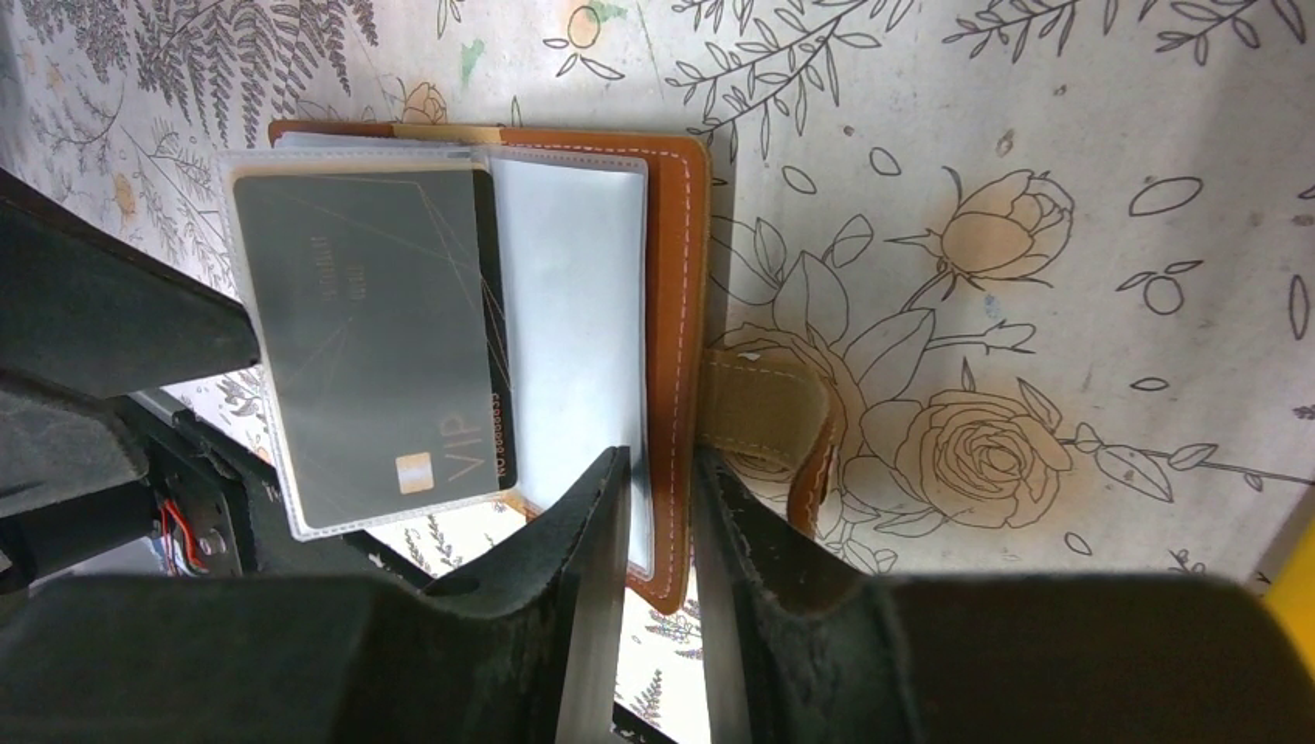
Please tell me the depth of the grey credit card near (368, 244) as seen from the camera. 15.2cm
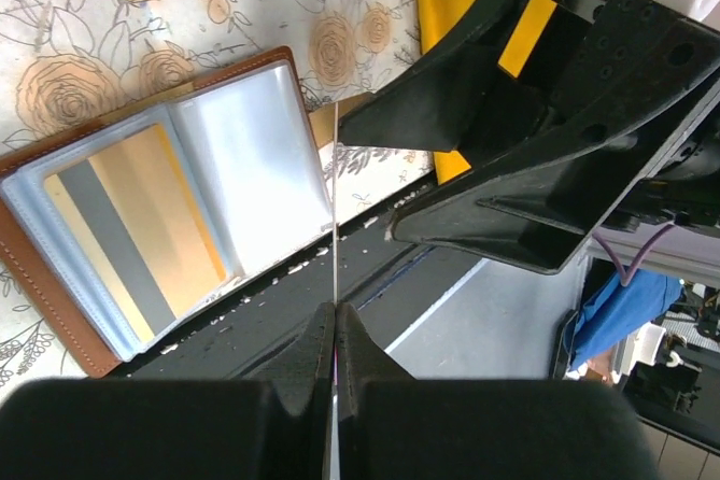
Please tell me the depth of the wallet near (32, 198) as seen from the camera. 16.6cm
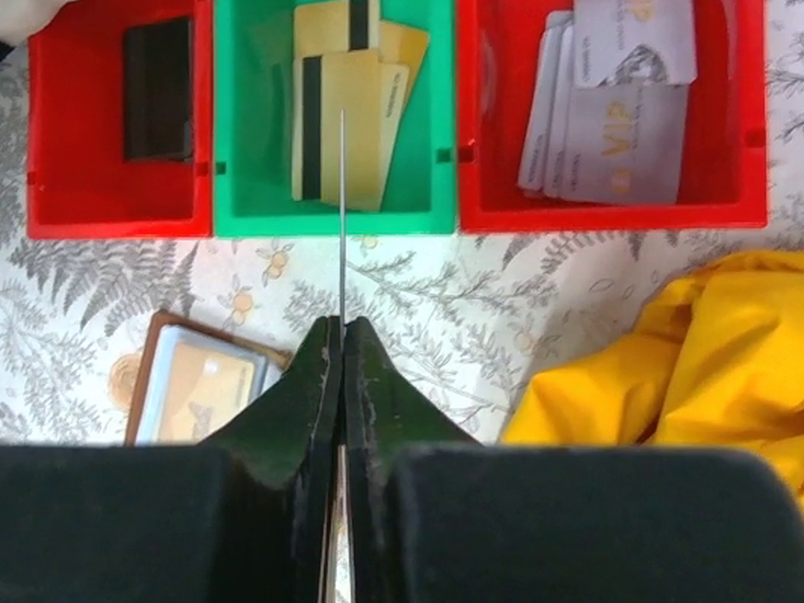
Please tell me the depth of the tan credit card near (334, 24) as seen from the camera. 38.2cm
